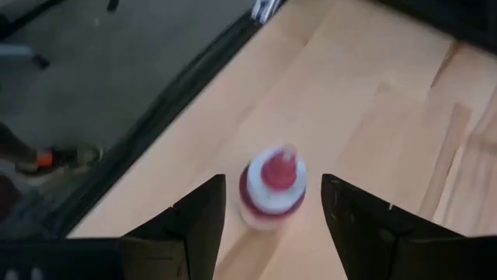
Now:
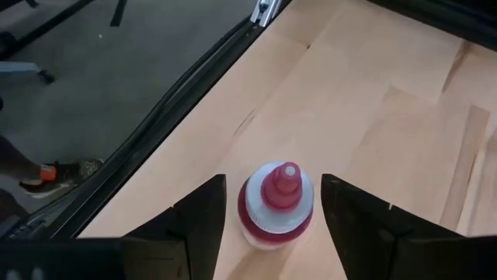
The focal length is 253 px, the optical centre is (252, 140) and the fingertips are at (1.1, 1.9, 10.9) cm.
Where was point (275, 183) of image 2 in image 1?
[274, 165]
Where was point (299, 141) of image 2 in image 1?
[295, 130]
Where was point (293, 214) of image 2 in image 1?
[288, 193]
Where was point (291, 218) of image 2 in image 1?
[287, 197]
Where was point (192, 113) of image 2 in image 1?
[194, 103]
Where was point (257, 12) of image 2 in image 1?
[258, 7]
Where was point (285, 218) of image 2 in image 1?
[281, 197]
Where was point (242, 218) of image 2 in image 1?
[242, 198]
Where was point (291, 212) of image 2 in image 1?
[287, 191]
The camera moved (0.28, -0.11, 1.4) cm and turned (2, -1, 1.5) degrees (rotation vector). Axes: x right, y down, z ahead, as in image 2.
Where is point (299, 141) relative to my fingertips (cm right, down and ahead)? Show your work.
Same point in image 1: (295, 130)
Lens distortion: small
Without the rotation = (295, 130) rotated by (-2, 1, -1.5) degrees = (299, 138)
Disparity in y = 138 - 141 = -3 px, too small to triangulate
Estimated depth ≈ 21.3 cm
Right of the camera = (x - centre x) × depth / focal length = (299 - 252) × 21.3 / 253 = 4.0 cm
Down from the camera = (y - centre y) × depth / focal length = (141 - 140) × 21.3 / 253 = 0.1 cm
Offset = (right, down, depth) - fingertips = (4.0, 0.1, 21.3) - (1.1, 1.9, 10.9) = (2.9, -1.8, 10.4) cm
Is that point where the fingertips would close? no
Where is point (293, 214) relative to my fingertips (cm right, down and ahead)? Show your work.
Same point in image 1: (288, 193)
Lens distortion: small
Without the rotation = (288, 193) rotated by (-2, 1, -1.5) degrees = (294, 201)
Disparity in y = 201 - 214 = -13 px
Pixels from centre = 201 - 140 = 61 px
Depth = (focal length × move down - pixels from centre × move ahead) / disparity = (253 × (-0.11) - 61 × 1.4) / (-13) = (-27.83 - 85.4) / (-13) = -113.23 / (-13) = 8.7 cm
Right of the camera = (x - centre x) × depth / focal length = (293 - 252) × 8.7 / 253 = 1.4 cm
Down from the camera = (y - centre y) × depth / focal length = (214 - 140) × 8.7 / 253 = 2.5 cm
Offset = (right, down, depth) - fingertips = (1.4, 2.5, 8.7) - (1.1, 1.9, 10.9) = (0.3, 0.6, -2.2) cm
Is that point where the fingertips would close? yes
